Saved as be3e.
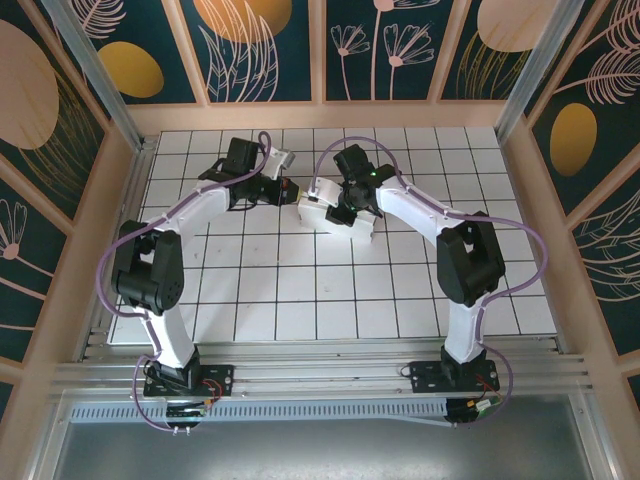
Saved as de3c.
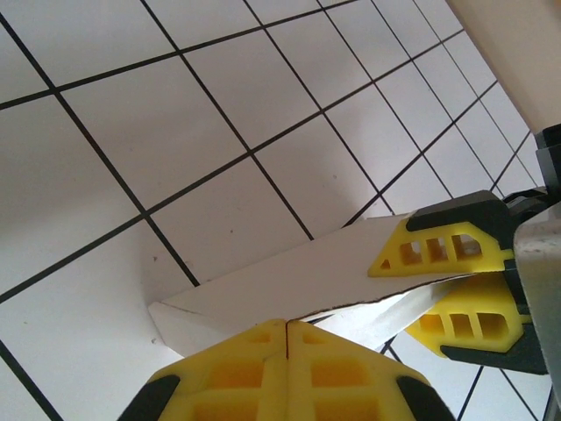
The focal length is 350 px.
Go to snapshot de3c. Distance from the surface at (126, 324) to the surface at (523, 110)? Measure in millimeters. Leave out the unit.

676

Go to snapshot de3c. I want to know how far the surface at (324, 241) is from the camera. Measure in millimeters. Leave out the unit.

272

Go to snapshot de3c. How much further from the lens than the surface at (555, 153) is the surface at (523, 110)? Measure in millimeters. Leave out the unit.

472

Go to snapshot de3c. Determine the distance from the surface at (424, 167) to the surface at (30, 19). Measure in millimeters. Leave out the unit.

381

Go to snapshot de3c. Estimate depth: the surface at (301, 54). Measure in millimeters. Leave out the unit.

351

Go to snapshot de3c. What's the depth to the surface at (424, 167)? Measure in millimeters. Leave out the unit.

396

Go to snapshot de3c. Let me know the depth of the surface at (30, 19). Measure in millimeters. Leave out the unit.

231

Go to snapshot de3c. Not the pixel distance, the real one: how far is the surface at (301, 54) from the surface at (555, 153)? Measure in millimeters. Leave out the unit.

285

